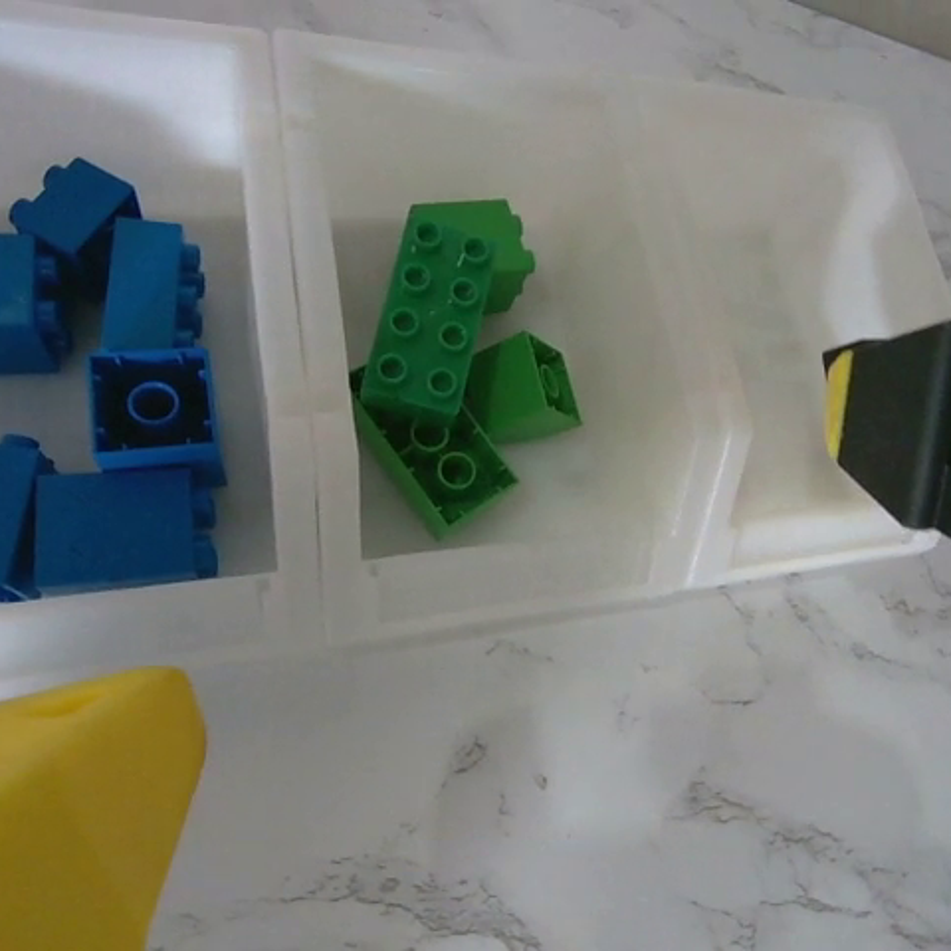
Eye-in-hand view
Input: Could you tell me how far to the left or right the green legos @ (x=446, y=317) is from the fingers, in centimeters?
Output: left 4.8 centimetres
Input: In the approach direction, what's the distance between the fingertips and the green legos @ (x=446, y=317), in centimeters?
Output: around 17.7 centimetres
